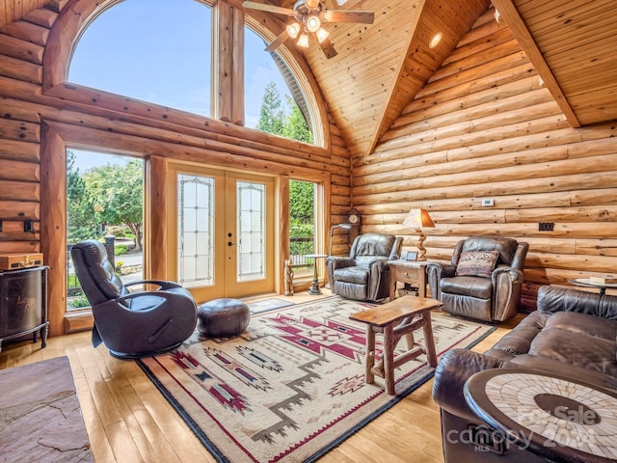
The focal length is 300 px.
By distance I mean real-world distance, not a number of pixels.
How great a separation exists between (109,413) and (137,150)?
2.99m

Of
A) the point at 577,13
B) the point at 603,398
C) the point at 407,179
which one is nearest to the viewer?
the point at 603,398

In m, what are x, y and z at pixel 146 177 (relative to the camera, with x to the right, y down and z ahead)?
(-2.10, -0.71, 3.94)

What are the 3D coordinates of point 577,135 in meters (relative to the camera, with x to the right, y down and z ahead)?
(3.40, -1.21, 3.84)

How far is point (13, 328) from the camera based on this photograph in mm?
2701

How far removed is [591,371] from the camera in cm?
151

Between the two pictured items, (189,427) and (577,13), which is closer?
(189,427)

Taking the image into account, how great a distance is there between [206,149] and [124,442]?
3648 mm

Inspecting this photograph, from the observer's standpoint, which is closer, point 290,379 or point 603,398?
point 603,398

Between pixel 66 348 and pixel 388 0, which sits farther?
pixel 388 0

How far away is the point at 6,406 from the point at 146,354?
896 millimetres

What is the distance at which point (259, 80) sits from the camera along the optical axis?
17.0 ft

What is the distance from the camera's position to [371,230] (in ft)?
20.3

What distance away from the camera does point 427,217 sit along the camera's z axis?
431 cm

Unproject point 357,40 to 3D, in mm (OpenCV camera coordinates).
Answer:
(790, -3104, 4934)

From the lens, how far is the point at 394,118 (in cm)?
573

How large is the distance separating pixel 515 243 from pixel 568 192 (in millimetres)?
911

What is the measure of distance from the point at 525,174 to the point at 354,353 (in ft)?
11.6

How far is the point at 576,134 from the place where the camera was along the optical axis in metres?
3.84

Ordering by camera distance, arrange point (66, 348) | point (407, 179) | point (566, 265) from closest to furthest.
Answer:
point (66, 348) < point (566, 265) < point (407, 179)

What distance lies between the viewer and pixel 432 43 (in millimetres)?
4734

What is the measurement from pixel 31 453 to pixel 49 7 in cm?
409

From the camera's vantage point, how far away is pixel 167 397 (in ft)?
6.73
